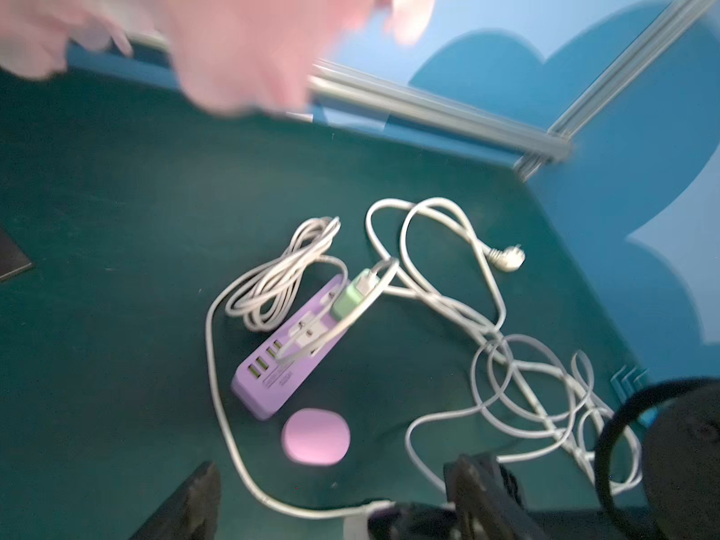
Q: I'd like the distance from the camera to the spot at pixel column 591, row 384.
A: 481 millimetres
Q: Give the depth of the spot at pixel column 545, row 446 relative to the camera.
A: 380 millimetres
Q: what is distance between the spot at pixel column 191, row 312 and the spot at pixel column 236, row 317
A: 41 millimetres
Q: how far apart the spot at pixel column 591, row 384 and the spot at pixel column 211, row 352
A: 541 millimetres
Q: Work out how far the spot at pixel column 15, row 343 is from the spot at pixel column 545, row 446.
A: 541 millimetres
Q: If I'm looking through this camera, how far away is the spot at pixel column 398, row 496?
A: 273 millimetres
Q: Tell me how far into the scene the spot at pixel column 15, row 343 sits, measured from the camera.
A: 203 millimetres
